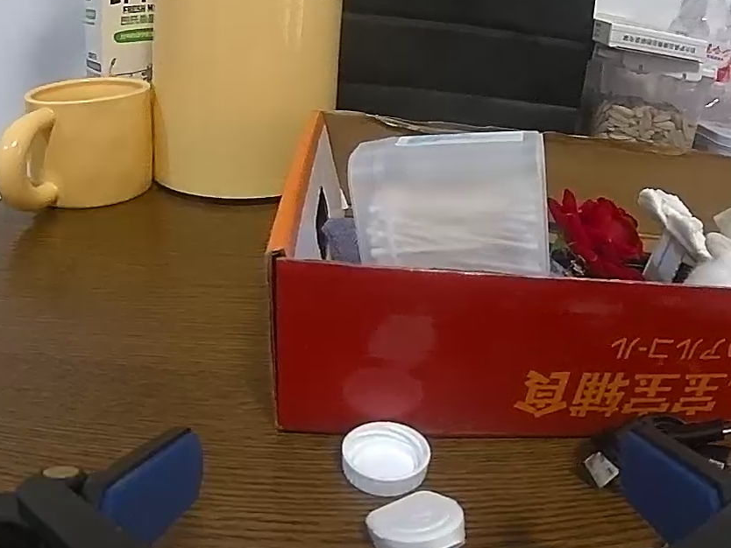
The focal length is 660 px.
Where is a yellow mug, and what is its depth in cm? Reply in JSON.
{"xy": [88, 142], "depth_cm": 39.9}
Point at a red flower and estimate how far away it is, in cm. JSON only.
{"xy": [596, 229], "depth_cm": 31.7}
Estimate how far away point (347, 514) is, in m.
0.20
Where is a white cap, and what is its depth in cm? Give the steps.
Location: (386, 457)
Endpoints: (341, 460), (429, 460)
Apparent span = 429 − 341 = 88 px
Actual span ≈ 3.0 cm
Depth = focal length × actual span ÷ apparent span = 660 × 3.0 ÷ 88 = 22.5 cm
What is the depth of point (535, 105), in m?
0.58
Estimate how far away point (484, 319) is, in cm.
21.5
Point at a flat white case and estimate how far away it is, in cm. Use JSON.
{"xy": [416, 527], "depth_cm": 18.3}
